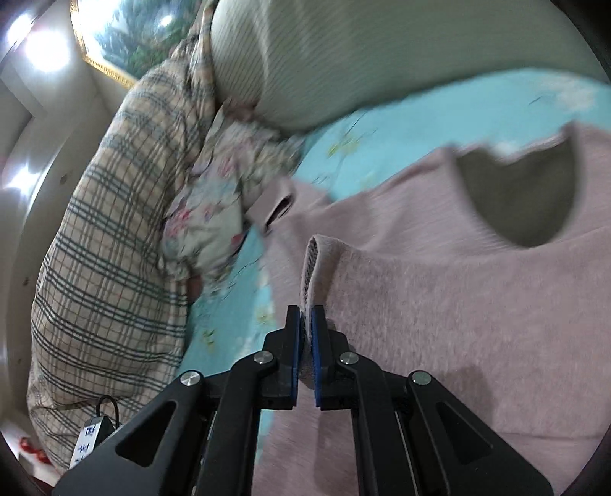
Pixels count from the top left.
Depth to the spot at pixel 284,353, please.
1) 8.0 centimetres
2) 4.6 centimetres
1
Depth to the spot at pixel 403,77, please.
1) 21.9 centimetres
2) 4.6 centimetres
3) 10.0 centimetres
1
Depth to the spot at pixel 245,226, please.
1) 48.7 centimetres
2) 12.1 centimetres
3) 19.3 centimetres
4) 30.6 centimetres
1
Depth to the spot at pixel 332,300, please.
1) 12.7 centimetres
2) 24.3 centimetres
1
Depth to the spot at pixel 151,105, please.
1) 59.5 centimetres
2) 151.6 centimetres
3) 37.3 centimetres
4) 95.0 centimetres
3
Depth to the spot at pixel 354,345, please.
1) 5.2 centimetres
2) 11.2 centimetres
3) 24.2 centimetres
2
